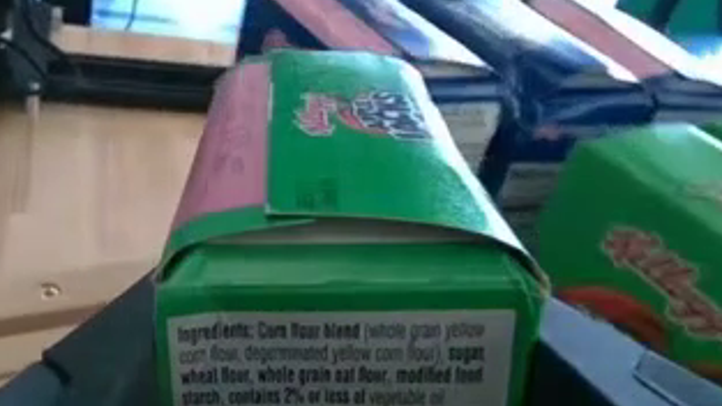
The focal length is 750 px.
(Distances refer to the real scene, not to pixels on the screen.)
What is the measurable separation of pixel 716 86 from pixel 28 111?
586 millimetres

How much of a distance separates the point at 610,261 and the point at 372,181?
0.111 m

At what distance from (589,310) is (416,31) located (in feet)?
0.264

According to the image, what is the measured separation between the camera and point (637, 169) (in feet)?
0.569

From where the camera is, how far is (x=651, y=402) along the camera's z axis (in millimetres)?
70

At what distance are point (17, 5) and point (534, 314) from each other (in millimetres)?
672

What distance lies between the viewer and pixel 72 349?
0.241ft

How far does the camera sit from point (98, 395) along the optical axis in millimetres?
65

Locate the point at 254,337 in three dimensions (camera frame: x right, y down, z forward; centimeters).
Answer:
(-1.1, 1.3, 7.4)

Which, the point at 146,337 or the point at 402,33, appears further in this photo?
the point at 402,33

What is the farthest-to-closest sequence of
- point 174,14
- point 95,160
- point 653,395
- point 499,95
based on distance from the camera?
point 174,14
point 95,160
point 499,95
point 653,395

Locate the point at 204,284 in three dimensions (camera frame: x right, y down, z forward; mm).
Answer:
(-15, 8, 72)

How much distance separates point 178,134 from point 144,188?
9.9 centimetres

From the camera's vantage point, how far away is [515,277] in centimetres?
7.7

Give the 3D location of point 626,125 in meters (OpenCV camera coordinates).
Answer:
(0.069, -0.021, 0.208)

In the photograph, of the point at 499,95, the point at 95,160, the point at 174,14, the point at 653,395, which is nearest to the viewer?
the point at 653,395

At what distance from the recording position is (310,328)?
0.074m

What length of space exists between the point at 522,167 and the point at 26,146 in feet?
1.704

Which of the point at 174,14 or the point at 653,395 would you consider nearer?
the point at 653,395

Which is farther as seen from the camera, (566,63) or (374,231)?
(566,63)

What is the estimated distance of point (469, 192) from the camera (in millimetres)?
88

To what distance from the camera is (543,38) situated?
21.9cm

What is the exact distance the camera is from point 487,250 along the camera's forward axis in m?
0.080
